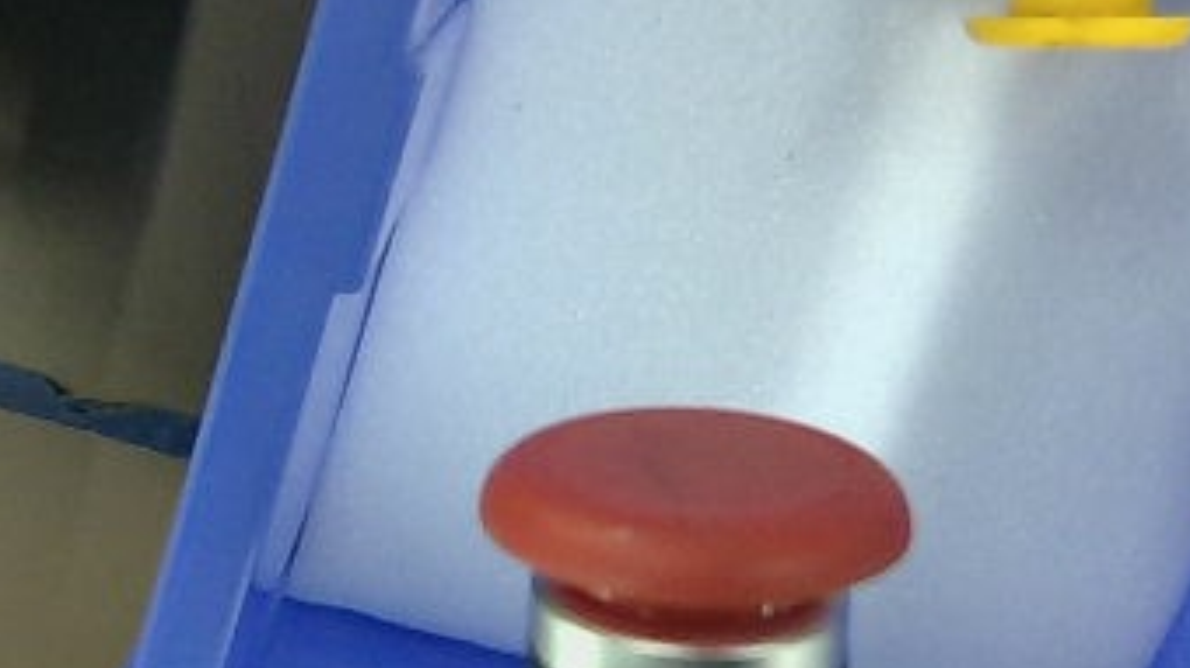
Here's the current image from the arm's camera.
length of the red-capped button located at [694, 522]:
38 mm.
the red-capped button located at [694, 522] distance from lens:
140 mm.
